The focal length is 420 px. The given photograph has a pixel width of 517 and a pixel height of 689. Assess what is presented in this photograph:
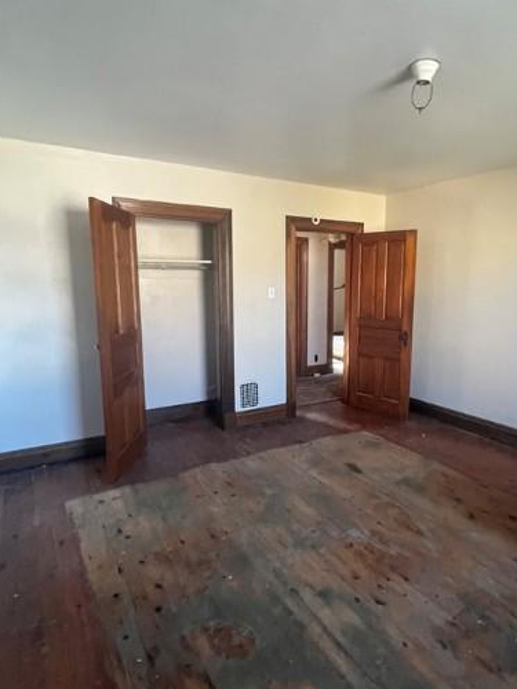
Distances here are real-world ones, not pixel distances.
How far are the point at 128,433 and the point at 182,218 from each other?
6.40 ft

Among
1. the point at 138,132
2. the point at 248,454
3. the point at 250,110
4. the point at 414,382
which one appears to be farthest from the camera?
the point at 414,382

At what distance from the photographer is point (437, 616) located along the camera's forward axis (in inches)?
69.9

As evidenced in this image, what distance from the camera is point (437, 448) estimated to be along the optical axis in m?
3.58

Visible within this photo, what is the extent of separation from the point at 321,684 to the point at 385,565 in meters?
0.75

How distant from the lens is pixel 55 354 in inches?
140

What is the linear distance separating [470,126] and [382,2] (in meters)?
1.45

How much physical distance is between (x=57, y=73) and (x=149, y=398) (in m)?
3.01

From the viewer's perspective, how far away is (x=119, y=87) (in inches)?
91.6

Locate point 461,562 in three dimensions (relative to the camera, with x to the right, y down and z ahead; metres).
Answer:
(1.10, 1.18, 2.10)

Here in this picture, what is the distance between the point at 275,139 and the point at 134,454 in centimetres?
270

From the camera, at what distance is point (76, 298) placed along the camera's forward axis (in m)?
3.59

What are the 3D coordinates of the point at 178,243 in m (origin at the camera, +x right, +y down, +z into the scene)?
(-0.79, -1.05, 4.50)

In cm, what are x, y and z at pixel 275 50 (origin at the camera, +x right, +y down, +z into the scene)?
(9, -128, 184)

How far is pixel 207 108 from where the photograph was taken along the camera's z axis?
8.26 feet

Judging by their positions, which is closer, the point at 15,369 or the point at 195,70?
the point at 195,70

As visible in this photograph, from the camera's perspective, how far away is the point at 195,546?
240 centimetres

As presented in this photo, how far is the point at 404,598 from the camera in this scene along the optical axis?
74.5 inches

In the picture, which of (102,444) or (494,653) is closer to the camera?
(494,653)

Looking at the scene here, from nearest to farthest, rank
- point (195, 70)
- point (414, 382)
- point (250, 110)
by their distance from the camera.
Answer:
point (195, 70) < point (250, 110) < point (414, 382)

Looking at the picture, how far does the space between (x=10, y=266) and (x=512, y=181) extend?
4.17 metres

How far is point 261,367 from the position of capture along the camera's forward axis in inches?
174

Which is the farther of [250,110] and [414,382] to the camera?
[414,382]
